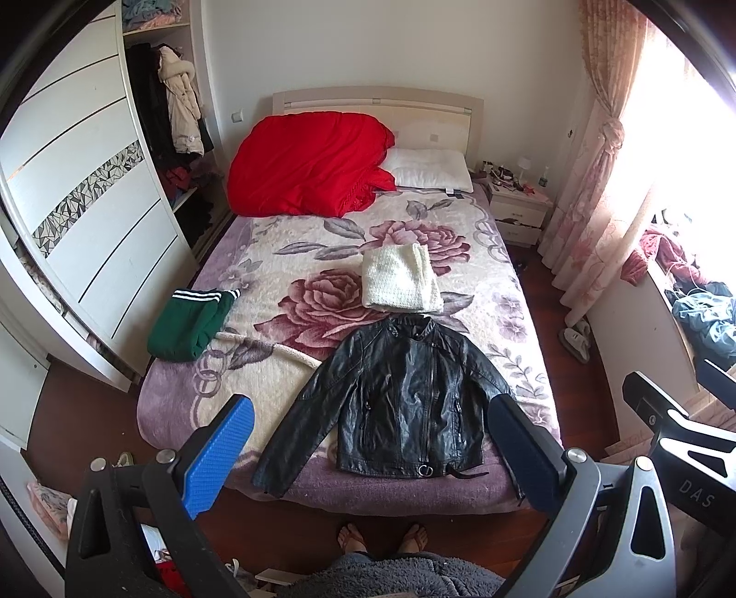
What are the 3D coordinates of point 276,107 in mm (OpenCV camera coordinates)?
(-549, -1207, 1305)

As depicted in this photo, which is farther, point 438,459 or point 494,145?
point 494,145

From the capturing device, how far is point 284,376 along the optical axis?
781 mm

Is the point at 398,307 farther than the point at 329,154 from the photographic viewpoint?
No

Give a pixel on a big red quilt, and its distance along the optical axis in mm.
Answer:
[308, 163], 1172 mm

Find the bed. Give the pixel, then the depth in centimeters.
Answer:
(258, 258), 107.5 centimeters

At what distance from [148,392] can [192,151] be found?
1.327 metres

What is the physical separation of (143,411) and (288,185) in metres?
1.112

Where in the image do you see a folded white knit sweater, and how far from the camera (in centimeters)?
(400, 278), 87.0 centimeters

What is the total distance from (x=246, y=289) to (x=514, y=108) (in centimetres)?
179.5

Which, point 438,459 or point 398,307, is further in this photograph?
point 398,307

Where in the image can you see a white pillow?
(430,168)

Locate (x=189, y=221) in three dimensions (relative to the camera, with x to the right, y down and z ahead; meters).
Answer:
(-1.185, -0.588, 1.537)

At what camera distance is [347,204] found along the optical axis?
49.04 inches

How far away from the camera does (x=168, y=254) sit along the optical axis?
1.232 m

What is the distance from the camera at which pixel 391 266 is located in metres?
0.887

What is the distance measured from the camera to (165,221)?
3.770ft

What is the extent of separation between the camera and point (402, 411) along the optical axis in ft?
2.198

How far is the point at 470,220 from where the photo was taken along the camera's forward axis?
1250 millimetres

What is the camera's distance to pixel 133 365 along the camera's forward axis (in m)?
1.090

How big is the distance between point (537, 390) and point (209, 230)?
2.115 m
